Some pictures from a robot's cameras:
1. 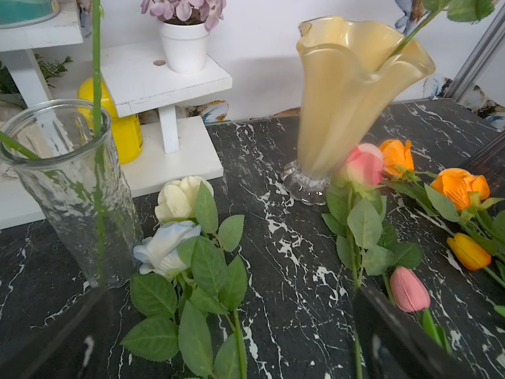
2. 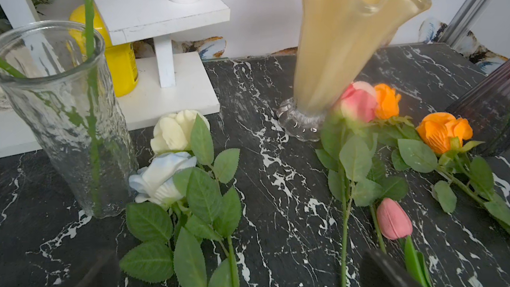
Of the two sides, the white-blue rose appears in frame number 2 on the left.
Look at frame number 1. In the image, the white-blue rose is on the left.
